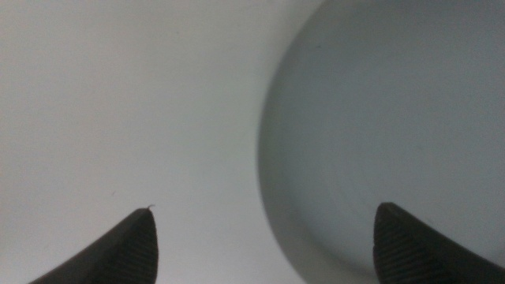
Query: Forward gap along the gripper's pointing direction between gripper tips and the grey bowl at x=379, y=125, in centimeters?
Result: 6.6
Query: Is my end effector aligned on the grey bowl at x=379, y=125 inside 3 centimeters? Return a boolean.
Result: False
